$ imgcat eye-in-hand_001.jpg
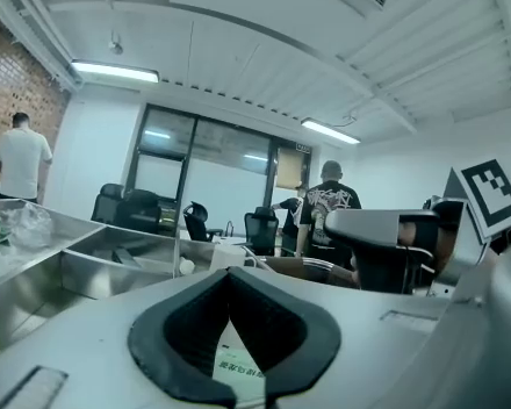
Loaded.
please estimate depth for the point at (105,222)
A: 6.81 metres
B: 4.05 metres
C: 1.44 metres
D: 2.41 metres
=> C
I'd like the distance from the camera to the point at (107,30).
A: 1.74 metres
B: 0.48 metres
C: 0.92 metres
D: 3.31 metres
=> C
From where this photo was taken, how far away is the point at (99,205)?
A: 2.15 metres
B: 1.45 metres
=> B
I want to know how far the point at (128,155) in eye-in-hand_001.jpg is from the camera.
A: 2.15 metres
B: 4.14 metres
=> A
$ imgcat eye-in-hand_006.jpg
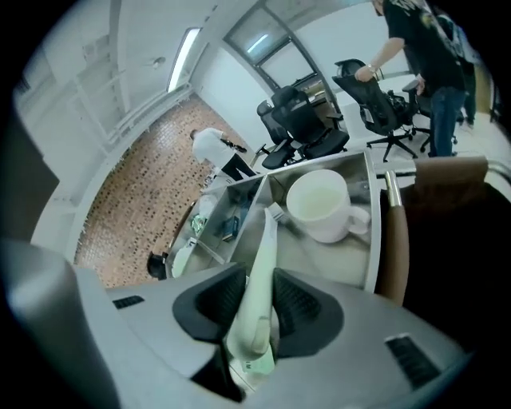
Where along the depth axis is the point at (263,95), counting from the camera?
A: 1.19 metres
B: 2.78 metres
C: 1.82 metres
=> C
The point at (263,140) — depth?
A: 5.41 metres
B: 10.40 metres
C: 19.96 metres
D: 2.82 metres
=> D
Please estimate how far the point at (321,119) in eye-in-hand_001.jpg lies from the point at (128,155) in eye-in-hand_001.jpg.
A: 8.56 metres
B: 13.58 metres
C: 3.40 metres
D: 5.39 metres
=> C
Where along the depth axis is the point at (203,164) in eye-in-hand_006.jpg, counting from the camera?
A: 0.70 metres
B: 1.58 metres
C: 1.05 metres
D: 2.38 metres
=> D
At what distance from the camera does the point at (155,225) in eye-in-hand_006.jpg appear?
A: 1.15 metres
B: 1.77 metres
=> B
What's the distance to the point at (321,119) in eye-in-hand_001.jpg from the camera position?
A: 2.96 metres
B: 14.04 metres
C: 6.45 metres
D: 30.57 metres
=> A
